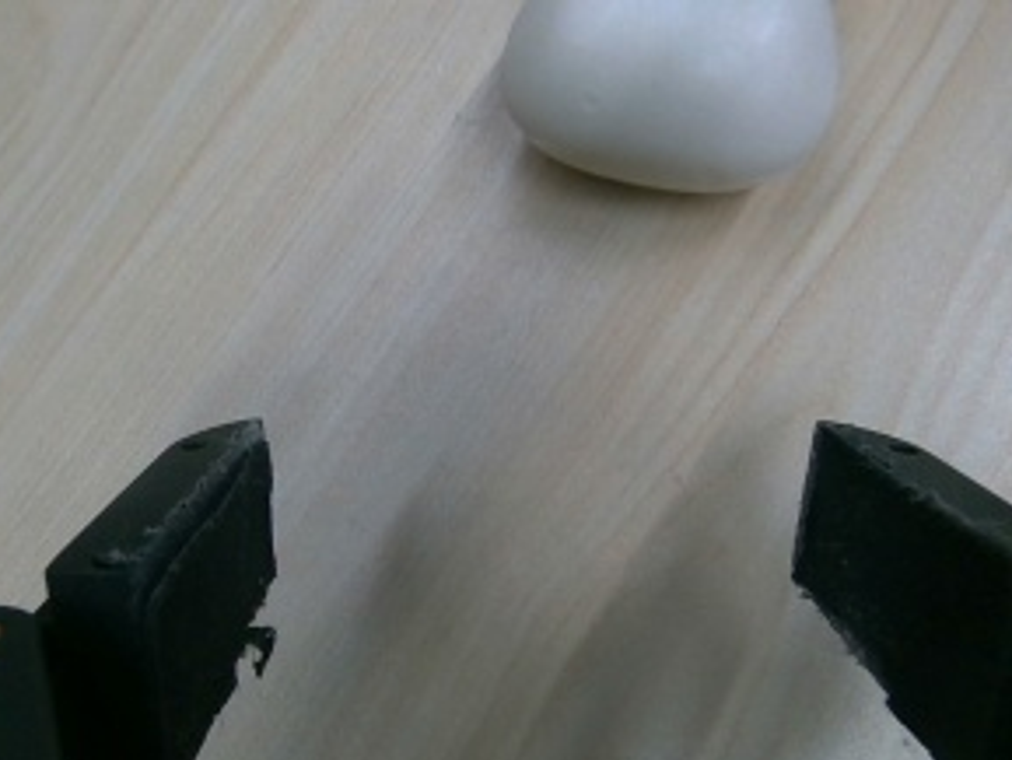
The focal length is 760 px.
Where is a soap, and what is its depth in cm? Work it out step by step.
Position in the image: (670, 89)
Edge pixels: (506, 96), (835, 96)
Span in pixels = 835 - 506 = 329 px
Real span ~ 4.9 cm
Distance from the camera = focal length * real span / span in pixels = 760 * 4.9 / 329 = 11.3 cm
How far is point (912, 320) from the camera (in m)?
0.124
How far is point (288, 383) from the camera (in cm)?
13.6
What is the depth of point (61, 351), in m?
0.143
